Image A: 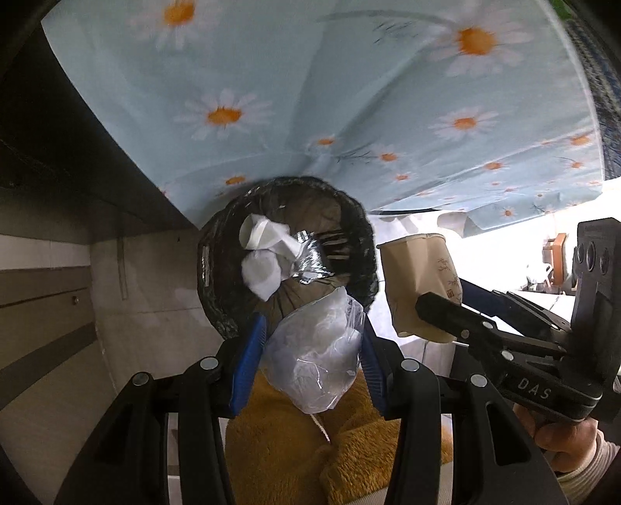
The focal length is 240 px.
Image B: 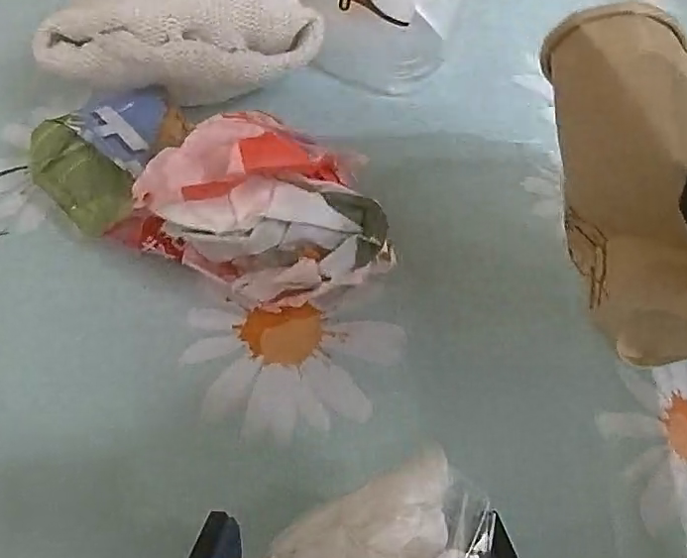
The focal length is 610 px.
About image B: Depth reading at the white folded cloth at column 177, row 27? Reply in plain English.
From the lens, the white folded cloth at column 177, row 27 is about 165 mm away.
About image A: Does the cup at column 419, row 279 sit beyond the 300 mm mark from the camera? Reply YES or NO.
NO
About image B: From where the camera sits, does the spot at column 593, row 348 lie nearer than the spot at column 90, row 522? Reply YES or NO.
NO
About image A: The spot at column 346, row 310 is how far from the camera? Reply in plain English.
The spot at column 346, row 310 appears at a camera distance of 103 mm.
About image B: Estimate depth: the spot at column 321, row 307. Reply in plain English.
The photo places the spot at column 321, row 307 at a depth of 177 mm.
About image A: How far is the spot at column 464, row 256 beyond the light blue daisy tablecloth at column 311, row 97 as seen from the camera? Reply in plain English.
With the light blue daisy tablecloth at column 311, row 97 set to zero depth, the spot at column 464, row 256 sits at 1011 mm.
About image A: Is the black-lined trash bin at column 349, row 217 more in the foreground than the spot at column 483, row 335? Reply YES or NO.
NO
